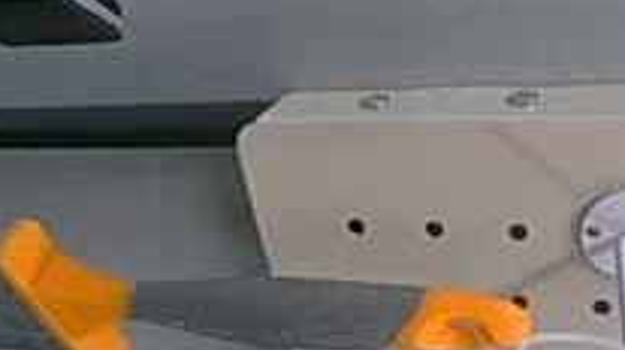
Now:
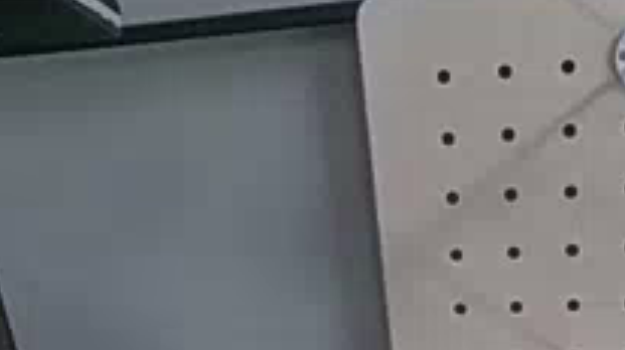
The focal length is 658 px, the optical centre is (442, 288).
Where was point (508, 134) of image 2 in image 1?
hidden
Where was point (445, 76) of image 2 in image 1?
[358, 226]
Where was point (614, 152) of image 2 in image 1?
[576, 331]
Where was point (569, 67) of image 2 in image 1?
[519, 234]
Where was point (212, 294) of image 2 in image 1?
out of view
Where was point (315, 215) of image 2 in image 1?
hidden
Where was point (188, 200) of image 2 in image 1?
hidden
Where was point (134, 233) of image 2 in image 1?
hidden
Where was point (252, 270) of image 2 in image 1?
out of view
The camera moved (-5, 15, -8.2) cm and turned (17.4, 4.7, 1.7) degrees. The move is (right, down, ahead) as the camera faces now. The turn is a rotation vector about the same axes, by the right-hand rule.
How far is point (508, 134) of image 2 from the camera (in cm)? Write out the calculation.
In image 1: hidden, so can't triangulate
Depth ≈ 31.3 cm
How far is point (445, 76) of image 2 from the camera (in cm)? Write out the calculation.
In image 1: (358, 226)
Lens distortion: small
Corrected for the turn = (358, 226) rotated by (-17.4, -4.7, -1.7) degrees = (301, 432)
Shift in y = 432 − 76 = 356 px
Pixels from centre = 432 − 288 = 144 px
Depth = (focal length × move down − pixels from centre × move ahead) / shift = (658 × 15 − 144 × (-8.2)) / 356 = (9870 − (-1180.8)) / 356 = 11050.8 / 356 = 31.0 cm
